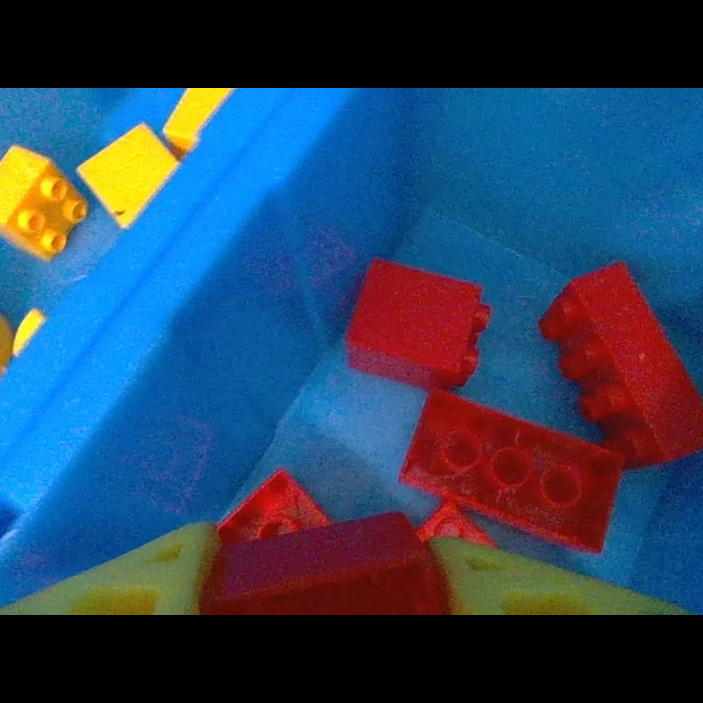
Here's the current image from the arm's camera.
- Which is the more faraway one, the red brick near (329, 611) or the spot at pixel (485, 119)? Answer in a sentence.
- Given the red brick near (329, 611) and the spot at pixel (485, 119), the farther one from the lens is the spot at pixel (485, 119).
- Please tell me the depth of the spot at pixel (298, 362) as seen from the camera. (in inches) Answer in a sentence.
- Along the camera's viewing axis, the spot at pixel (298, 362) is 7.3in out.
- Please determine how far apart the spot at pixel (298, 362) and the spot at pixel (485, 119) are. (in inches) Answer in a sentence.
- As the crow flies, the spot at pixel (298, 362) to the spot at pixel (485, 119) is 3.7in.
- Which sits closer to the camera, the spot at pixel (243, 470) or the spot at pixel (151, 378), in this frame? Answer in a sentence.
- In the depth comparison of the spot at pixel (243, 470) and the spot at pixel (151, 378), the closer one is the spot at pixel (151, 378).
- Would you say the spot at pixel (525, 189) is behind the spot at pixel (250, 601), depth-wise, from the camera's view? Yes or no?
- yes
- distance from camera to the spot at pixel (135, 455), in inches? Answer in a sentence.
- In camera coordinates, the spot at pixel (135, 455) has a depth of 4.5in.
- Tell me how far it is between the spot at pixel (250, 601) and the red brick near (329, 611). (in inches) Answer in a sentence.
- The Euclidean distance from the spot at pixel (250, 601) to the red brick near (329, 611) measures 0.4in.
